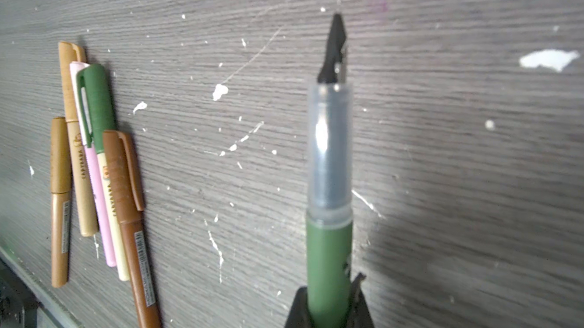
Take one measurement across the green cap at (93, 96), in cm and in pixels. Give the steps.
True span: about 5.5 cm
Edge pixels: (89, 66), (102, 152)
Apparent span = sqrt((102 - 89)^2 + (152 - 66)^2) = 87 px
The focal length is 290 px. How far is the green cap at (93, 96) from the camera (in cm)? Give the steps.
Distance = focal length * true span / apparent span = 290 * 5.5 / 87 = 18.3 cm
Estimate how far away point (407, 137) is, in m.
0.104
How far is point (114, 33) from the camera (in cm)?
20.2
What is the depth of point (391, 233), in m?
0.108
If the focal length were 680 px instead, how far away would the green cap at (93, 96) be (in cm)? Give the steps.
Distance = focal length * true span / apparent span = 680 * 5.5 / 87 = 43.0 cm
